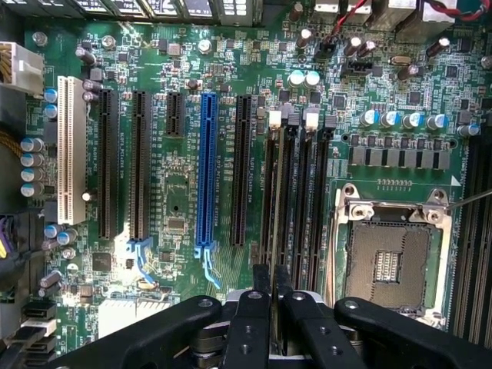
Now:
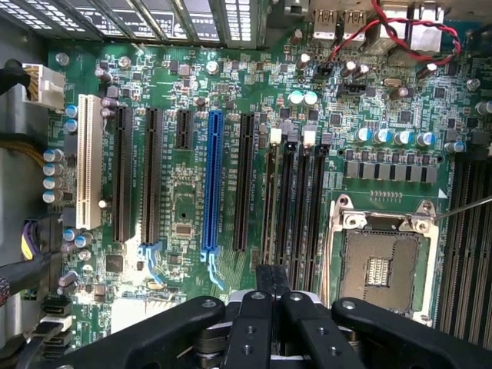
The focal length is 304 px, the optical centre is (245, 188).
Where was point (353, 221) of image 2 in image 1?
[359, 212]
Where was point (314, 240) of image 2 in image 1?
[317, 233]
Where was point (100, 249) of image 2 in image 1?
[85, 246]
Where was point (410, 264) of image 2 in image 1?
[422, 258]
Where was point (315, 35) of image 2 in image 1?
[317, 8]
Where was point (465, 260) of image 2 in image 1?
[481, 252]
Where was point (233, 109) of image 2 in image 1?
[228, 92]
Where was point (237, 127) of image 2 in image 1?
[233, 112]
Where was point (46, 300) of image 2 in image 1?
[28, 302]
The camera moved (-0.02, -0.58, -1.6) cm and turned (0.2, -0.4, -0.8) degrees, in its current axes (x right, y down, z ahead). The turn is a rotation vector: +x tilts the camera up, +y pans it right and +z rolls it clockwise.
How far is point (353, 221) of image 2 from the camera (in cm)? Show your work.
Match in image 1: (359, 212)
Lens distortion: small
With the camera's turn undone = (359, 212) rotated by (-0.2, 0.4, 0.8) degrees = (361, 215)
Shift in x = 361 - 353 = 8 px, too small to triangulate
Depth by eye ≈ 20.1 cm
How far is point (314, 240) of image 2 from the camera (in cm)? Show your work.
Match in image 1: (317, 233)
Lens distortion: small
With the camera's turn undone = (317, 233) rotated by (-0.2, 0.4, 0.8) degrees = (319, 235)
Shift in x = 319 - 314 = 5 px, too small to triangulate
Depth by eye ≈ 20.3 cm
